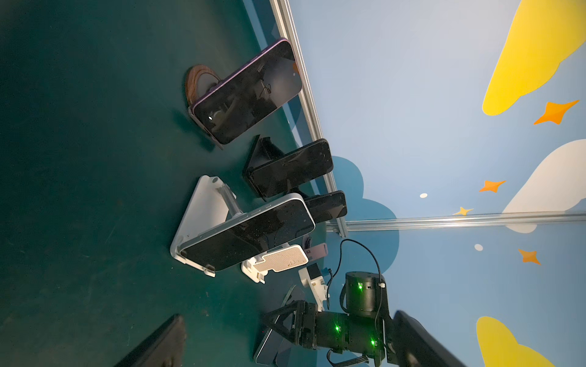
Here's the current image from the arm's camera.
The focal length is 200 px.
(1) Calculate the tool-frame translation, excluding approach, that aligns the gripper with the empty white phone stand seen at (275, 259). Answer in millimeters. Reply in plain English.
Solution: The sideways and vertical offset from the gripper's axis to the empty white phone stand seen at (275, 259) is 23 mm left and 154 mm down.
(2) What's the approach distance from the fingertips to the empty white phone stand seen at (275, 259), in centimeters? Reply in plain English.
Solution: Ignoring sideways offset, the empty white phone stand seen at (275, 259) is ahead of the fingertips along the gripper's pointing direction by 19.6 cm.
